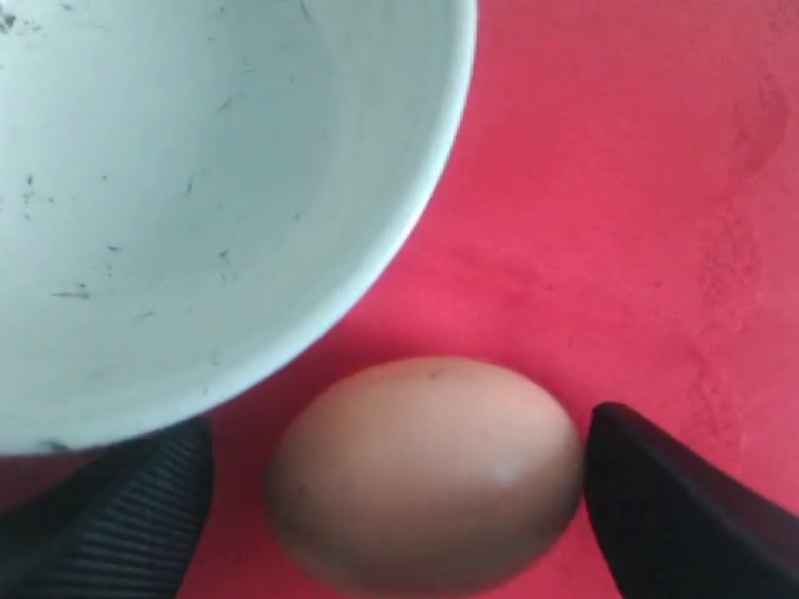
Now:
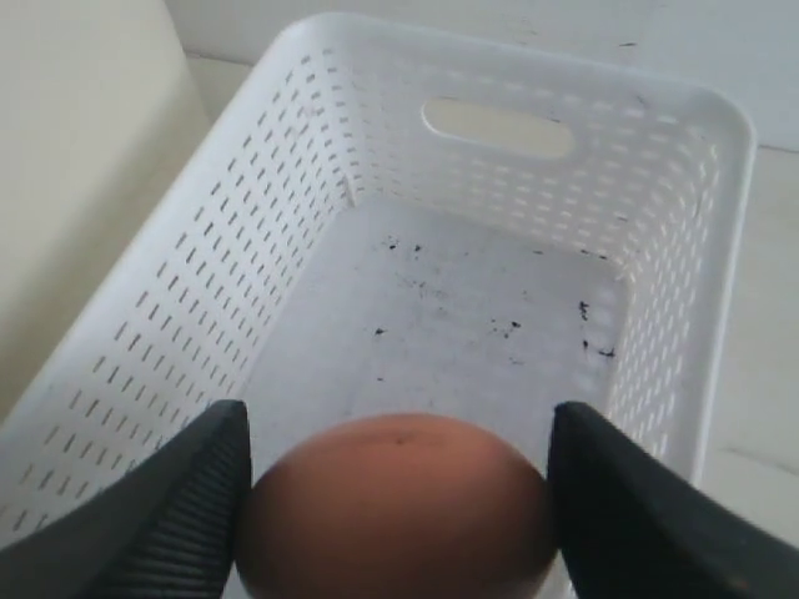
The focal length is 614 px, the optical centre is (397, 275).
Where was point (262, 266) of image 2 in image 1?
out of view
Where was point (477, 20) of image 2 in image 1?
out of view
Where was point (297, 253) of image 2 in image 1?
out of view
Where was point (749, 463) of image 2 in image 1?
out of view
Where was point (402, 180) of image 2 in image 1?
out of view
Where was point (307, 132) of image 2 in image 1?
out of view
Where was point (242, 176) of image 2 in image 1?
out of view
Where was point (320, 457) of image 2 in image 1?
moved
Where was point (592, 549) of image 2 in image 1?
on the gripper
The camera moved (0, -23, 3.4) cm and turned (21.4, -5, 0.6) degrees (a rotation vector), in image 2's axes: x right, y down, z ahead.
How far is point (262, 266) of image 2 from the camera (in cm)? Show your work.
In image 1: out of view, so can't triangulate
Depth ~ 22.4 cm
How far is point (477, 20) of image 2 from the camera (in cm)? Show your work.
In image 1: out of view, so can't triangulate
Depth ~ 26.5 cm
